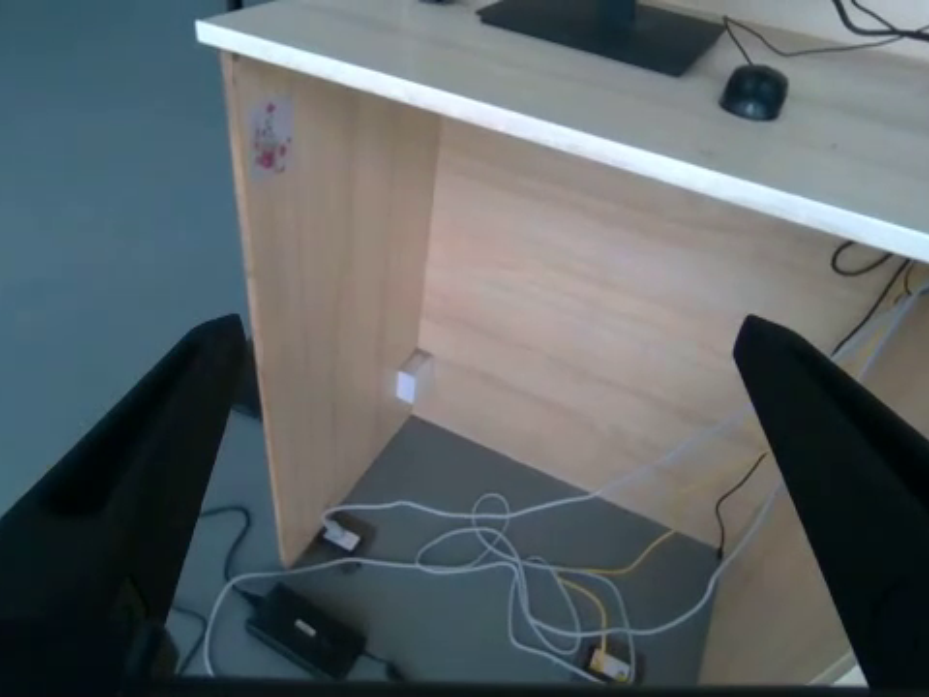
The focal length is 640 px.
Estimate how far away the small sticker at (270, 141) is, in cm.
64.0
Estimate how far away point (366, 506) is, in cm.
130.0
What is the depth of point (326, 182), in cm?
77.0
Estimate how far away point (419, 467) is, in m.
1.376
